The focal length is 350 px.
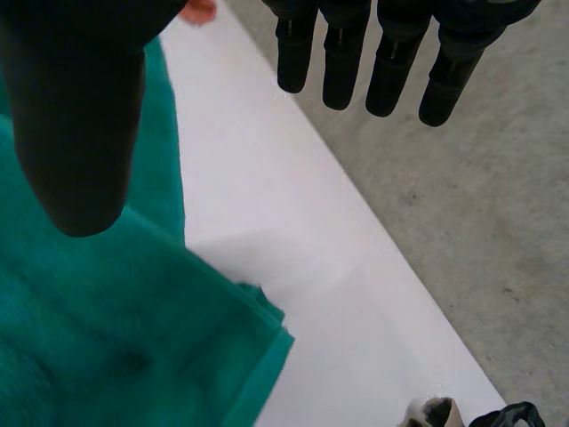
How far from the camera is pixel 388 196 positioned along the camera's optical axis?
0.64m

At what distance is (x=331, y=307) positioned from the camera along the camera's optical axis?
15.84 inches

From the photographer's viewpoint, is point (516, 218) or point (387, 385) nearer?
point (387, 385)

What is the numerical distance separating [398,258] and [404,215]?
7.7 centimetres

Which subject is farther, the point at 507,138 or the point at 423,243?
the point at 423,243

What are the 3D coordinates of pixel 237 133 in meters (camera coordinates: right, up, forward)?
(-0.061, 0.107, 0.491)

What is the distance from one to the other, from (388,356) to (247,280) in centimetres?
20.8

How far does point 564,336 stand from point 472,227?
0.639 ft

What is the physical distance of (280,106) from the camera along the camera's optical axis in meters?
0.66

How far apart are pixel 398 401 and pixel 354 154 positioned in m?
0.43

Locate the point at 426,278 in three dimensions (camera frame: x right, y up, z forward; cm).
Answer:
(25.3, -11.9, 61.0)

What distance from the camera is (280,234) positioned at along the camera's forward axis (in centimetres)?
42.1

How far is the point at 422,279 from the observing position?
0.61 metres

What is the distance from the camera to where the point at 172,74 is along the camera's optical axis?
18.55 inches

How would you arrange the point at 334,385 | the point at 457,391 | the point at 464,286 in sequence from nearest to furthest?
the point at 334,385
the point at 457,391
the point at 464,286

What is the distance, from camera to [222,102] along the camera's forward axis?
0.52m

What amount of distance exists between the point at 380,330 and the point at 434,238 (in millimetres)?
232

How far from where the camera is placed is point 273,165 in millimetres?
505

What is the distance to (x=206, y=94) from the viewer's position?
19.63 inches

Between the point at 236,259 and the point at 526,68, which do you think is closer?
the point at 236,259

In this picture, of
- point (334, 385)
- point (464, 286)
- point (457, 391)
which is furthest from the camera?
point (464, 286)

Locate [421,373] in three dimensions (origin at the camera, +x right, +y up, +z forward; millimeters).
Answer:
(179, -208, 444)

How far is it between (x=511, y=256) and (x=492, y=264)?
3.0 centimetres
